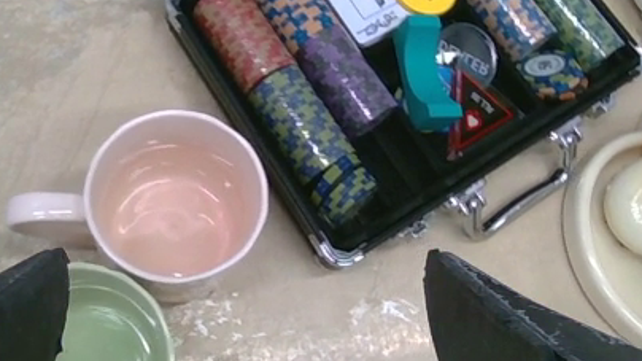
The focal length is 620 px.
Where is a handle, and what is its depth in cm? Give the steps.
Pixel: (51, 217)
Edges: (7, 219), (85, 219)
Size in the image = 85 - 7 = 78 px
Physical size ≈ 3.6 cm
Depth = focal length * physical size / size in the image = 620 * 3.6 / 78 = 28.6 cm
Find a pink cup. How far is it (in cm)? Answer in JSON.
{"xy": [170, 204], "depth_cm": 37.8}
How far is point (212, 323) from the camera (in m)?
0.365
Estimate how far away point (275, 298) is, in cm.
37.7
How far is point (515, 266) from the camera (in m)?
0.416
